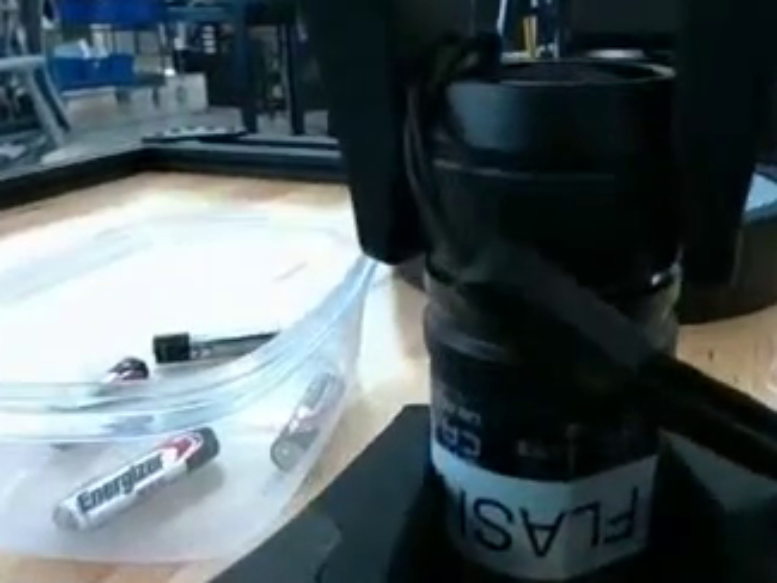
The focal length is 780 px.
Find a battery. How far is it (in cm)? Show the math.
Location: (108, 495)
Opposite edges: (56, 525), (216, 438)
Span in the image = sqrt((216 - 56)**2 + (525 - 438)**2) = 182 px
Physical span ~ 4.2 cm
Distance = focal length * physical span / span in the image = 780 * 4.2 / 182 = 18.0 cm
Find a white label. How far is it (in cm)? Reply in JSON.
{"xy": [543, 531], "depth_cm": 7.8}
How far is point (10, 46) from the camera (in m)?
2.721
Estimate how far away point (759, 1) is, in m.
0.064
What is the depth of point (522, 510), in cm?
7.8
